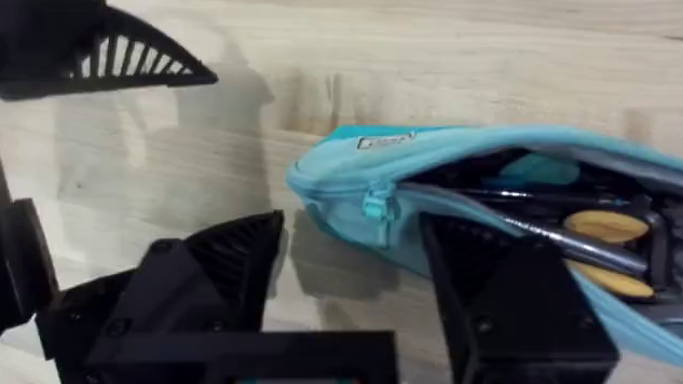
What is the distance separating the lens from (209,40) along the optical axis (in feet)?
1.010

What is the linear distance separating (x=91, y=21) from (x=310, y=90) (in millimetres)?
143

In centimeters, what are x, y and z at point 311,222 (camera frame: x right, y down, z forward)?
(-2.2, 2.2, 28.7)

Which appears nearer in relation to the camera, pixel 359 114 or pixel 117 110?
pixel 359 114

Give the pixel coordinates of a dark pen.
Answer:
(536, 231)

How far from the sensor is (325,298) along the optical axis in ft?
0.932

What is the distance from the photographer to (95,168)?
0.333 metres

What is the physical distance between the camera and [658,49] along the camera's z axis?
0.234 m

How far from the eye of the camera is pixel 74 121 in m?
0.338

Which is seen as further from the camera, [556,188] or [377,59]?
[377,59]

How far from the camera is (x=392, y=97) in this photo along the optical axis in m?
0.273

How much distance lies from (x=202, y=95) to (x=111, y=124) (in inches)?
3.42

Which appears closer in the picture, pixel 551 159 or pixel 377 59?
pixel 551 159

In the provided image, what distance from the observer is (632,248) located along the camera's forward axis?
0.211m

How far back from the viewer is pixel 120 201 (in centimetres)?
32.7

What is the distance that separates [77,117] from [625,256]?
1.341 ft

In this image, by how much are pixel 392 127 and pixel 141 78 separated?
5.67 inches

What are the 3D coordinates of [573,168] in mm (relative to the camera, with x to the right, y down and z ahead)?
(124, -12, 210)
